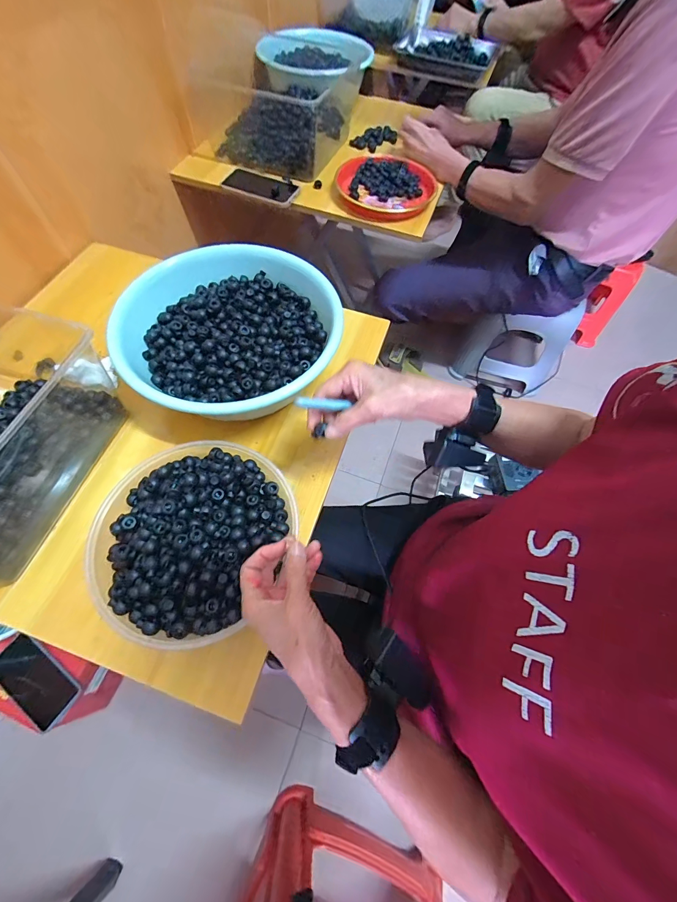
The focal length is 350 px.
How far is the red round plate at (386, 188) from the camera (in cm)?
74.9
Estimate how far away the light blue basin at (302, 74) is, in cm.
84.1
